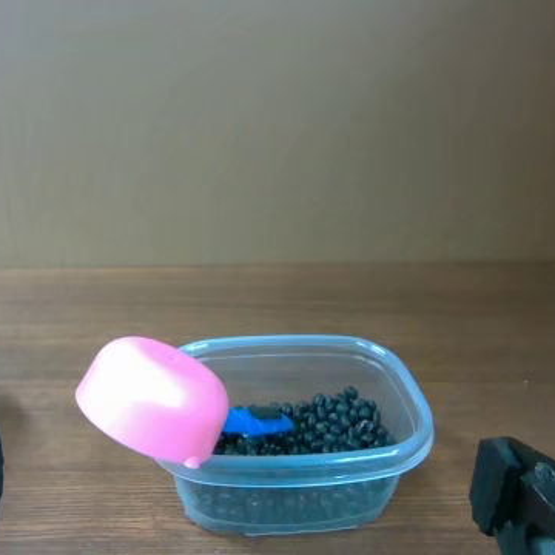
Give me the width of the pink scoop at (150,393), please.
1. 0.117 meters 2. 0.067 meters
2.
